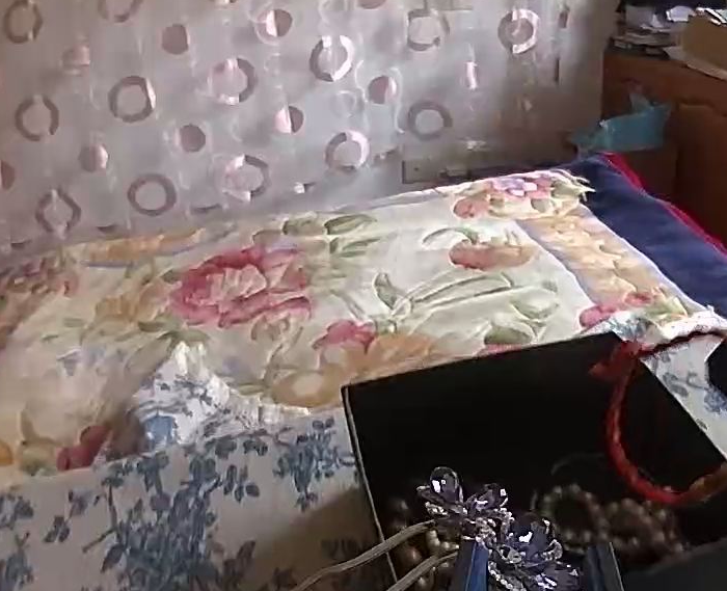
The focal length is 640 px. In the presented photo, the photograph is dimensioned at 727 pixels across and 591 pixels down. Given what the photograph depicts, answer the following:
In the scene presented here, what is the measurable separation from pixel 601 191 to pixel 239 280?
31.69 inches

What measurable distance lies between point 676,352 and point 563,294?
2.156ft

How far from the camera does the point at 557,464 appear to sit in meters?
0.275

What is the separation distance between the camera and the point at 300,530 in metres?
0.275

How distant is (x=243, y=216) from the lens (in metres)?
2.135

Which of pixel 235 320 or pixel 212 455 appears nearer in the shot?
pixel 212 455

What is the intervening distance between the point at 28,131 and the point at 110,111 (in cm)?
29.1

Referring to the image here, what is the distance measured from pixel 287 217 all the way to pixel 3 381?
2.315ft

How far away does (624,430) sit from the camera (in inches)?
10.54

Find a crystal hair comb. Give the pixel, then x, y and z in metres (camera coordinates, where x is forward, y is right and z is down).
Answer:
[518,573], at (0.120, 0.030, 0.057)

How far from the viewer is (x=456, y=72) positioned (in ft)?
6.724

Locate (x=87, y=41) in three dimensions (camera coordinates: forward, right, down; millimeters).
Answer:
(1769, -903, -805)

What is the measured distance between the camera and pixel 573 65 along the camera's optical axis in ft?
6.888

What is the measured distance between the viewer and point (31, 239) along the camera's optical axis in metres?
1.979

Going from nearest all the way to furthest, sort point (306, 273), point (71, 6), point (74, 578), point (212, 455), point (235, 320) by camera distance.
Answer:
point (74, 578), point (212, 455), point (235, 320), point (306, 273), point (71, 6)

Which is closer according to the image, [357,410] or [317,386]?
[357,410]

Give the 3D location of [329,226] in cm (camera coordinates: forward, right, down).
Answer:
(134.1, -7.4, -14.3)

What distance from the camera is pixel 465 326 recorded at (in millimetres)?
937
